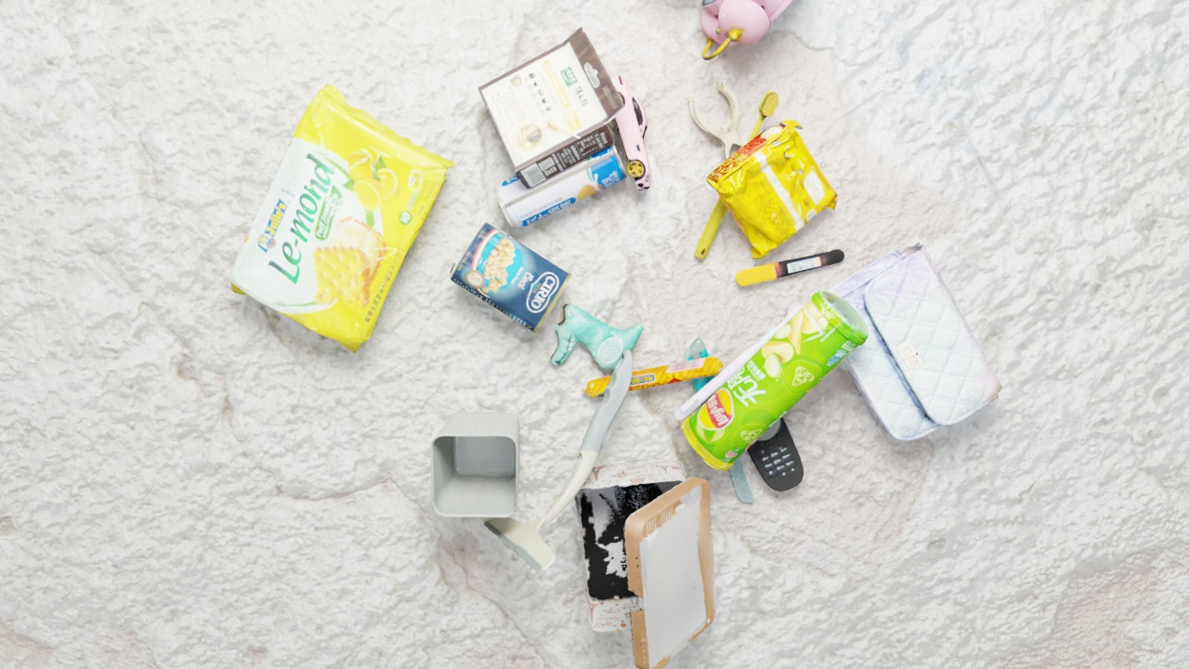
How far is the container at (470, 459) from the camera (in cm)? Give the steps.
Opposite edges: (475, 412), (475, 518)
Real size across the view ≈ 11.5 cm
Size in pixels = 518 - 412 = 106 px
Focal length ≈ 850 px
Depth = focal length · real size / size in pixels = 850 · 11.5 / 106 = 92.2 cm
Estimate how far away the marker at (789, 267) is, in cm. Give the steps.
Opposite edges: (735, 280), (844, 253)
Real size across the view ≈ 12.4 cm
Size in pixels = √((844 - 735)² + (280 - 253)²) = 112 px
Depth = focal length · real size / size in pixels = 850 · 12.4 / 112 = 94.1 cm
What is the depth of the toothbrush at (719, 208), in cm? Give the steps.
Opposite edges: (774, 91), (696, 258)
Real size across the view ≈ 19.5 cm
Size in pixels = √((774 - 696)² + (258 - 91)²) = 184 px
Depth = focal length · real size / size in pixels = 850 · 19.5 / 184 = 90.1 cm
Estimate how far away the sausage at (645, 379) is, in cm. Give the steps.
Opposite edges: (584, 389), (723, 365)
Real size across the view ≈ 15.8 cm
Size in pixels = √((723 - 584)² + (389 - 365)²) = 141 px
Depth = focal length · real size / size in pixels = 850 · 15.8 / 141 = 95.2 cm
